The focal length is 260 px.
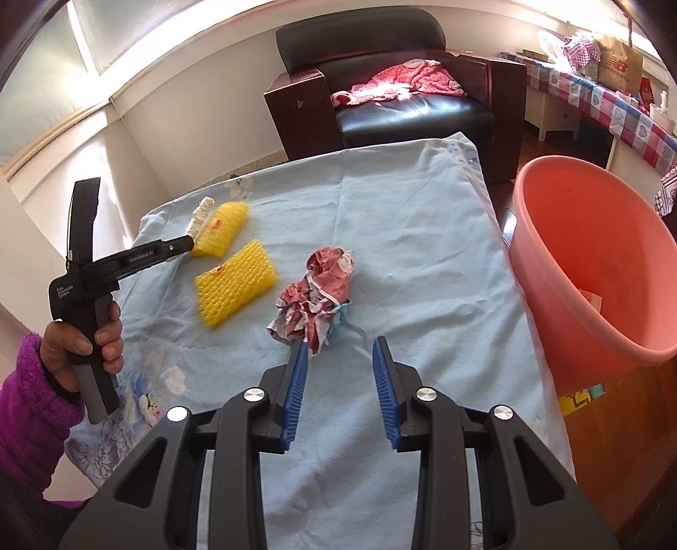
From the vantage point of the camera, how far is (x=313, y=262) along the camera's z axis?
195 mm

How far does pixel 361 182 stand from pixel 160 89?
57.81 inches

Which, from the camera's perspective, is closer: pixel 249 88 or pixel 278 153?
pixel 249 88

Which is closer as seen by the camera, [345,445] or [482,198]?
[345,445]

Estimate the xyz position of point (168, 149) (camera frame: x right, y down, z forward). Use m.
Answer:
(-1.036, -0.784, 1.177)

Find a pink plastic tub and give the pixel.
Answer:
[593, 271]

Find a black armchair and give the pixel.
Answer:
[416,121]

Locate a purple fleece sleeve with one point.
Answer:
(34, 402)

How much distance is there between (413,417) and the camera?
0.070 metres

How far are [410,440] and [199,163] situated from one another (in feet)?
5.658

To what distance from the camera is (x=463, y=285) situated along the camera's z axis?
173 mm

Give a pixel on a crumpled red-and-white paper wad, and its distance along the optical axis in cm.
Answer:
(317, 296), 17.1 cm

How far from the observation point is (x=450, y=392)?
0.433 ft

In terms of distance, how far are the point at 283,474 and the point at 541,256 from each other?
20.8 cm

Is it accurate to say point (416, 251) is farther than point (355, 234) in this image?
No

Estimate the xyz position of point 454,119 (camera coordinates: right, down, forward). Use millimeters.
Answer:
(377, -523, 674)

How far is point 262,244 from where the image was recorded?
0.844 ft

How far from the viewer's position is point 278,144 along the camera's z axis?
1.369 metres

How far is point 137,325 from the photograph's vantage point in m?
0.238

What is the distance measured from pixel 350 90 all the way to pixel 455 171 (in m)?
0.972

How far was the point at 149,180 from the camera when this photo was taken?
1.206m
